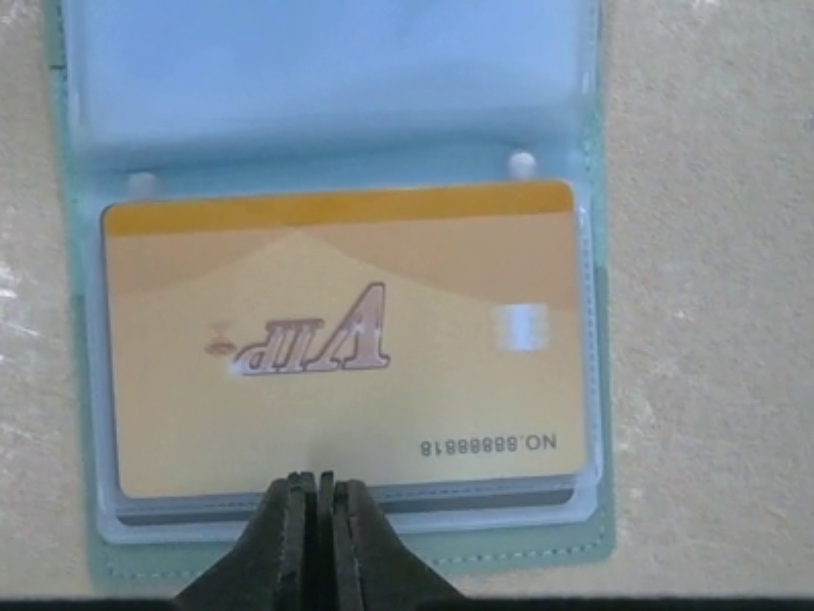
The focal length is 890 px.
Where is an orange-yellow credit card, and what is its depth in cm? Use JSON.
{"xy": [344, 325], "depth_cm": 16.0}
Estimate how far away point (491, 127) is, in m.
0.17
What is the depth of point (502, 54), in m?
0.16
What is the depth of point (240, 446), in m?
0.16
